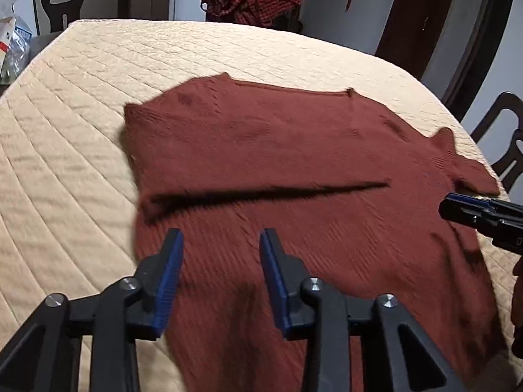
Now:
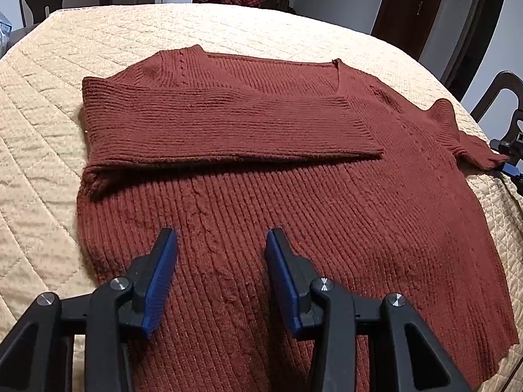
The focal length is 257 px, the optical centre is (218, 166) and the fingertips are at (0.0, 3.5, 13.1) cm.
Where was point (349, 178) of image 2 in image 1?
[362, 205]
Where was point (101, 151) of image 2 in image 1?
[154, 180]
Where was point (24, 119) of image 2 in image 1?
[61, 137]
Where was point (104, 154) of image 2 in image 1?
[158, 182]
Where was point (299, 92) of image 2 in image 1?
[318, 122]
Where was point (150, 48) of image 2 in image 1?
[179, 71]
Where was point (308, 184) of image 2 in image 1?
[329, 211]
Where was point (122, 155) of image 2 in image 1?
[174, 184]
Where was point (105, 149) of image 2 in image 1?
[158, 178]
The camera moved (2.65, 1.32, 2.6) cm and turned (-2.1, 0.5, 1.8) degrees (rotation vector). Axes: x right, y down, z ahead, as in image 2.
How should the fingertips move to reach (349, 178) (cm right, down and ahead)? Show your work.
Same point in image 1: (362, 205)
Lens distortion: too large to triangulate
Estimated depth: about 16.3 cm
Right of the camera: about 9.2 cm
Down from the camera: about 0.9 cm
From the fingertips = (right, down, depth) - fingertips = (9.2, 0.9, 16.3) - (0.0, 3.5, 13.1) = (9.2, -2.6, 3.2) cm
Between the fingers? no
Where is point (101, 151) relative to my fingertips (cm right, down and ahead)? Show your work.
Same point in image 1: (154, 180)
Lens distortion: too large to triangulate
Estimated depth: about 14.2 cm
Right of the camera: about -7.0 cm
Down from the camera: about -0.9 cm
From the fingertips = (right, down, depth) - fingertips = (-7.0, -0.9, 14.2) - (0.0, 3.5, 13.1) = (-7.0, -4.4, 1.1) cm
Between the fingers? no
